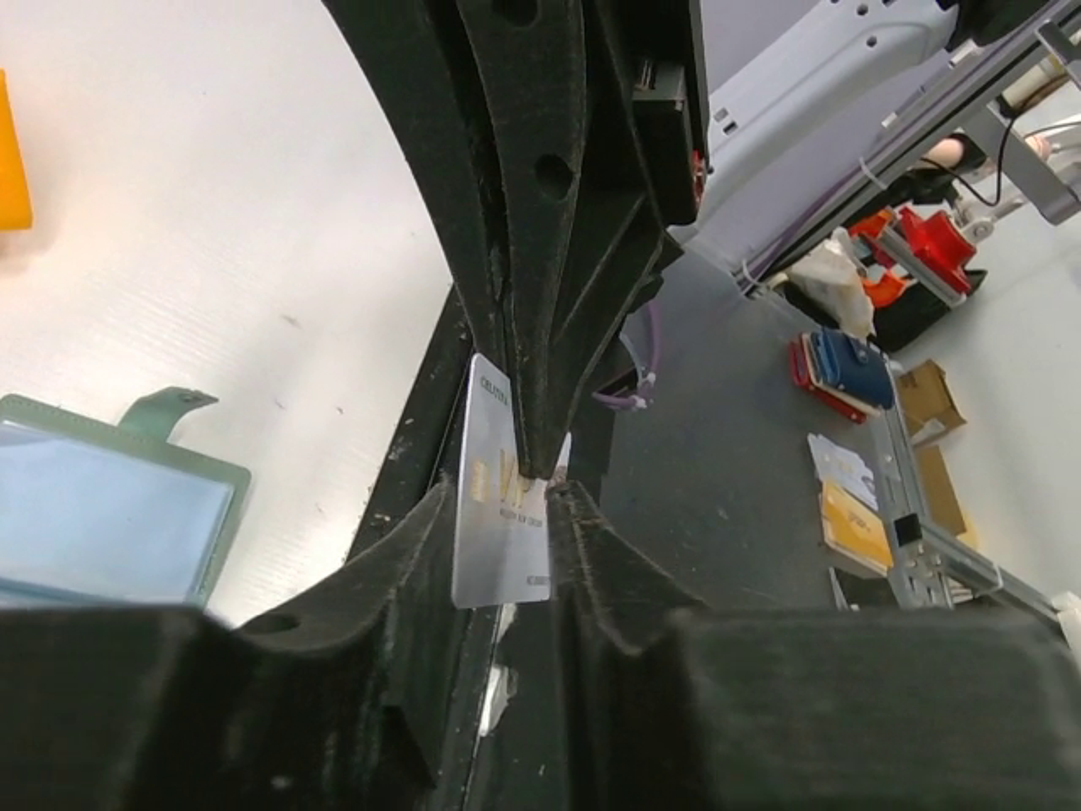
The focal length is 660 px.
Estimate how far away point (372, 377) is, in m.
0.43
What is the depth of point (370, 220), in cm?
49.8
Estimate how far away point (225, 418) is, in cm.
35.6
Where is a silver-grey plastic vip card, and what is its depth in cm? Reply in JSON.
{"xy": [500, 527], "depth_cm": 16.1}
